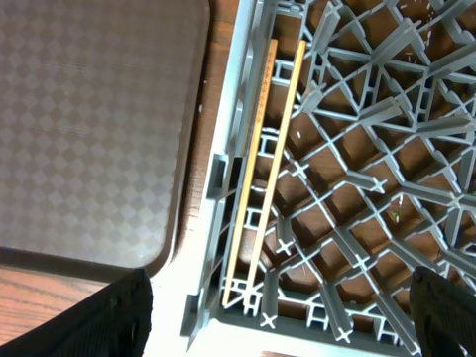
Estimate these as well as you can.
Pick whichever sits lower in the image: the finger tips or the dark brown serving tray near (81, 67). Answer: The finger tips.
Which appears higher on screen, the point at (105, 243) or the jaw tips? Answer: The point at (105, 243).
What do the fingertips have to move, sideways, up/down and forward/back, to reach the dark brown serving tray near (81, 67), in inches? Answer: Left: 7.2 inches, up: 1.6 inches, forward: 9.5 inches.
